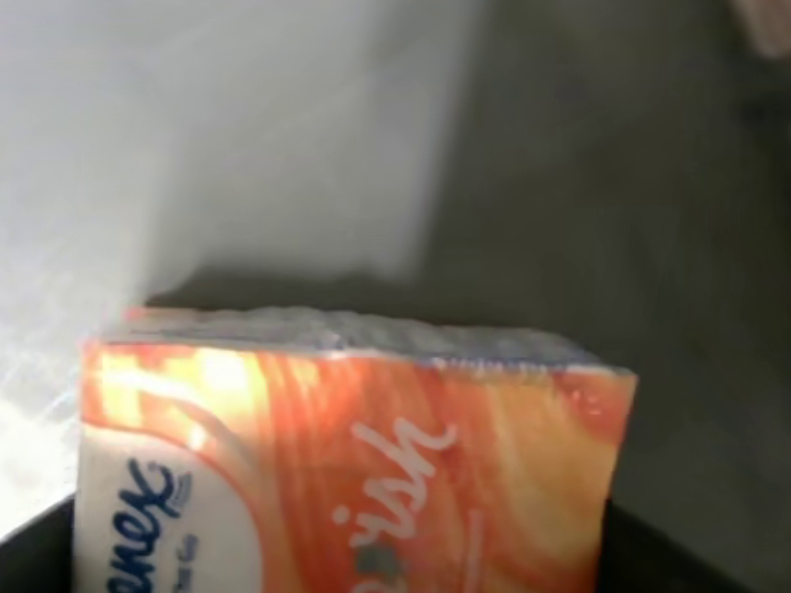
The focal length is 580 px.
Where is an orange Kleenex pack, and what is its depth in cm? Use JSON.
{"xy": [347, 468], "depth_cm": 6.9}
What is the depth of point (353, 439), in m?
0.07
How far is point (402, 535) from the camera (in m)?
0.07
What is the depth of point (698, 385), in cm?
10.7
